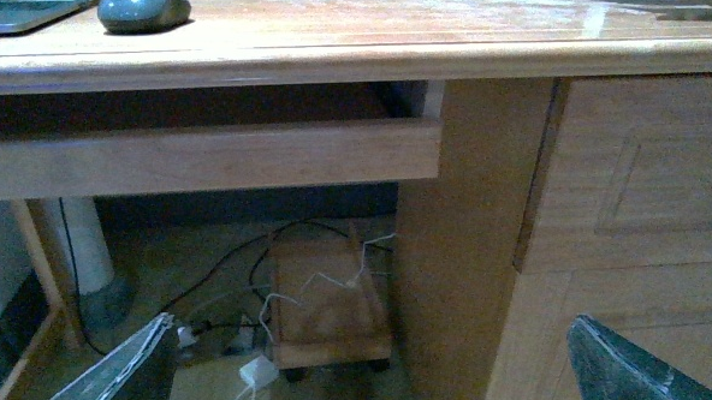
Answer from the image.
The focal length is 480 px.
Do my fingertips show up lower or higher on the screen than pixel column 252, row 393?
Higher
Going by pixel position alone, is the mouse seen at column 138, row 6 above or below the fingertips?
Above
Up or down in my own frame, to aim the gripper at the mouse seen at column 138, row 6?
Up
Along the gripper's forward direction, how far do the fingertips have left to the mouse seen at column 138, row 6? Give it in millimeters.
~337 mm
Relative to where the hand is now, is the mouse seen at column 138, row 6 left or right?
Left
